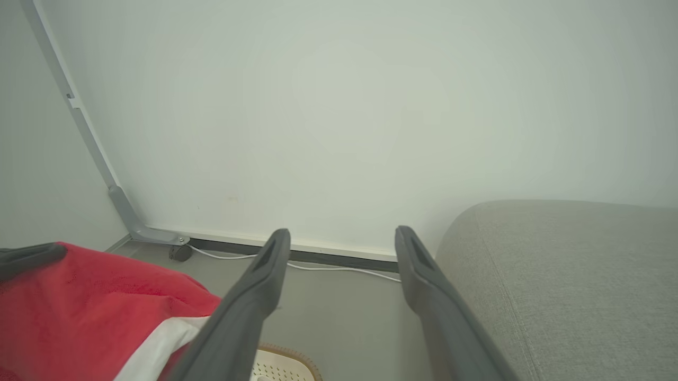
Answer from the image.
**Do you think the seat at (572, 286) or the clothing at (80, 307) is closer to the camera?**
the clothing

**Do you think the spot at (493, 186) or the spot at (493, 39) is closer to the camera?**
the spot at (493, 39)

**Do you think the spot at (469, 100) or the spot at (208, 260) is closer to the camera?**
the spot at (469, 100)

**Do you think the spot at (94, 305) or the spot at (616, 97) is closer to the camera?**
the spot at (94, 305)

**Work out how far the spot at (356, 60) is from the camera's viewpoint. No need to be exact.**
519 millimetres

